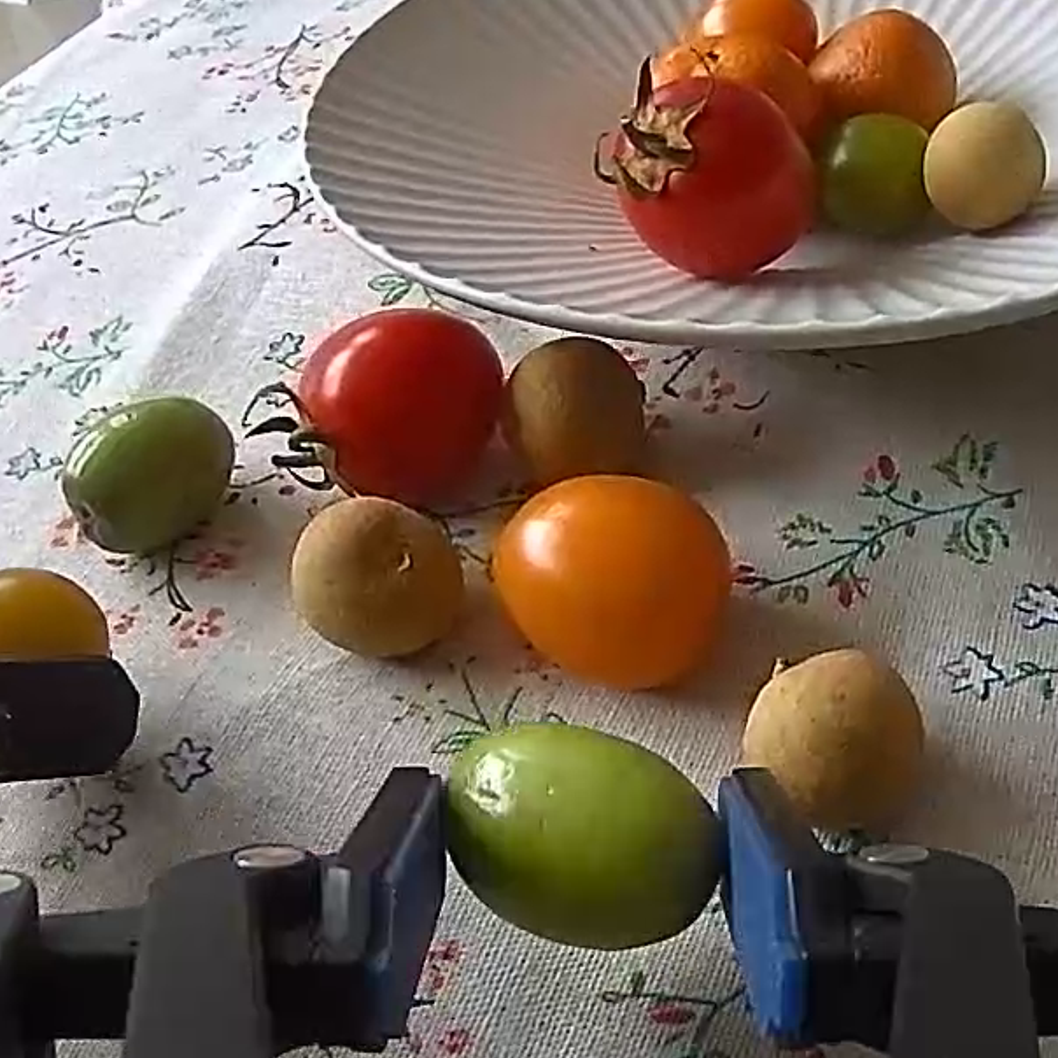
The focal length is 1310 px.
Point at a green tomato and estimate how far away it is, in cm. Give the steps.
Pixel: (584, 836)
Edges: (555, 941), (607, 734)
Apparent size = sqrt((607 - 555)^2 + (941 - 734)^2) = 213 px
True size ≈ 2.3 cm
Distance from the camera = focal length * true size / apparent size = 1310 * 2.3 / 213 = 14.1 cm
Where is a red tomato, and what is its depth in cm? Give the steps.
Pixel: (398, 393)
Edges: (299, 380), (494, 424)
Apparent size = sqrt((494 - 299)^2 + (424 - 380)^2) = 200 px
True size ≈ 3.6 cm
Distance from the camera = focal length * true size / apparent size = 1310 * 3.6 / 200 = 23.6 cm
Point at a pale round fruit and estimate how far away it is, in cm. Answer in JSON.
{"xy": [983, 172], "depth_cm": 24.2}
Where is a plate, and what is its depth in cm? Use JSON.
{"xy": [458, 132], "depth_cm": 29.0}
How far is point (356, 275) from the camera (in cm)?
29.2
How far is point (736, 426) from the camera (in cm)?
24.5
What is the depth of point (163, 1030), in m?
0.07
